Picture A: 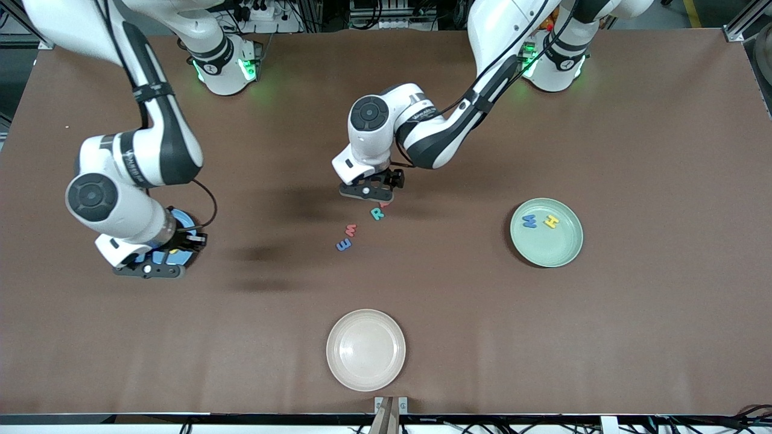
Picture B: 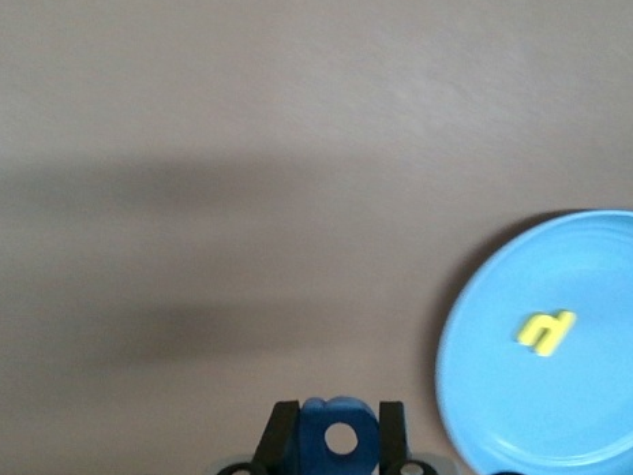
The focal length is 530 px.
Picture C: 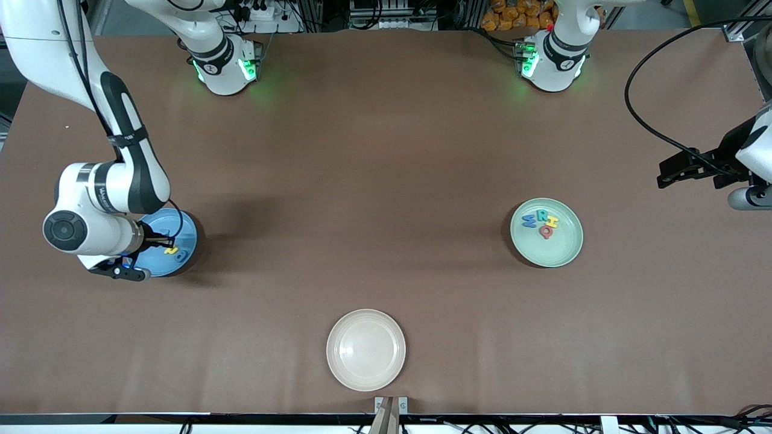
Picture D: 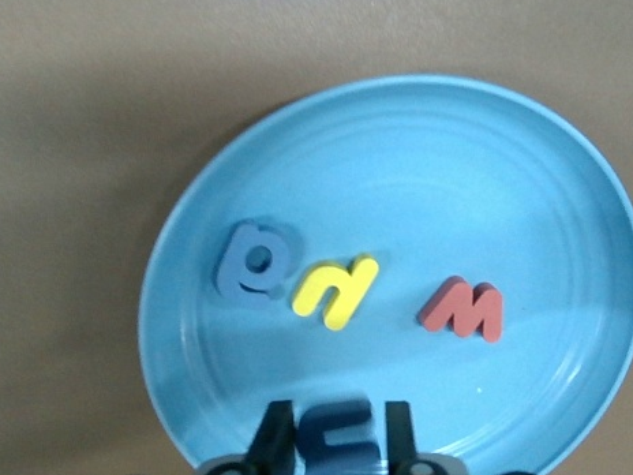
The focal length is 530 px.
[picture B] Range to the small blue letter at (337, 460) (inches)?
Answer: 6.0 inches.
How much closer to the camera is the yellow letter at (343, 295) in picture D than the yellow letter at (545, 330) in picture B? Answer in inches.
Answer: 5.2 inches.
